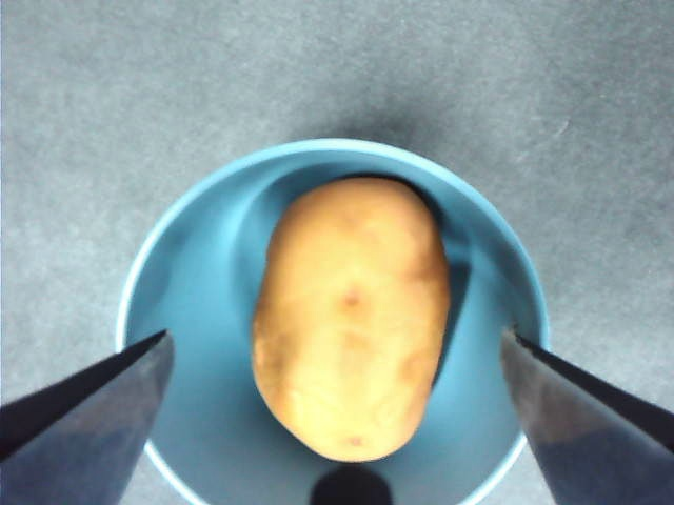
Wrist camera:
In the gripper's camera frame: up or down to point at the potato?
up
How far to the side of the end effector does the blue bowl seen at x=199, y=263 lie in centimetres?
4.7 cm left
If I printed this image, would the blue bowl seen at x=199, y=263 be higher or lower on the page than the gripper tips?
higher
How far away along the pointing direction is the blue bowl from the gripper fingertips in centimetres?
2.7 cm
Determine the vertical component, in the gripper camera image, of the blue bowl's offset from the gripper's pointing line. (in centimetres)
1.3 cm up
